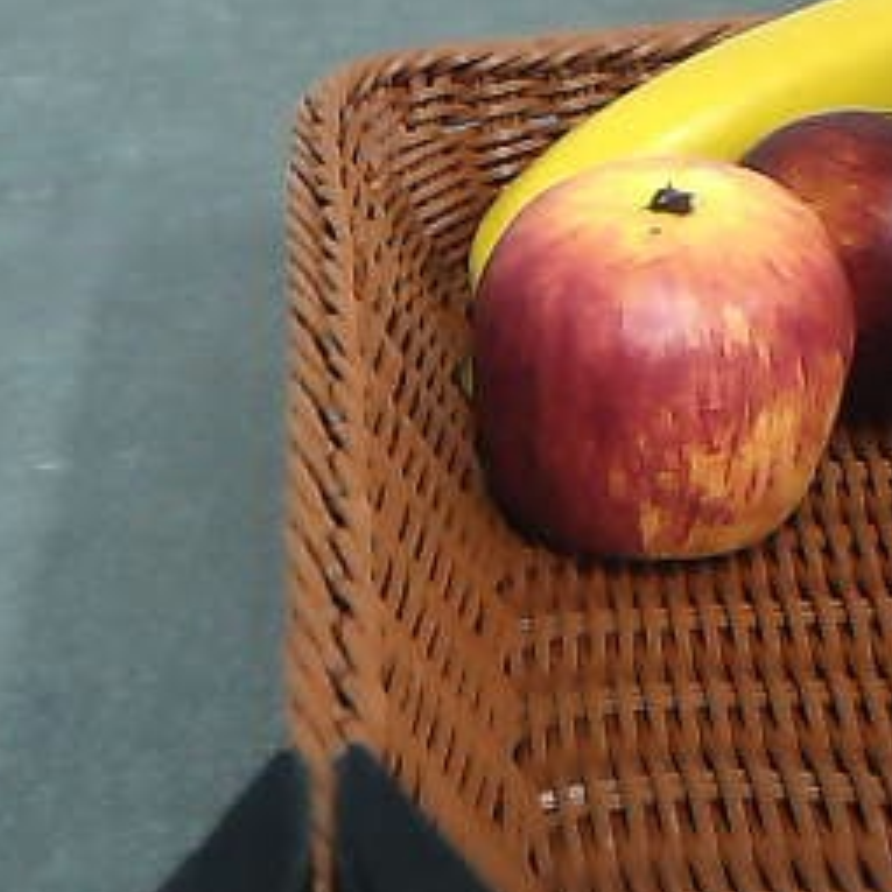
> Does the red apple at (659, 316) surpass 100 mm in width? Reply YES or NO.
NO.
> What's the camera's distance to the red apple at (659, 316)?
Around 27.3 cm.
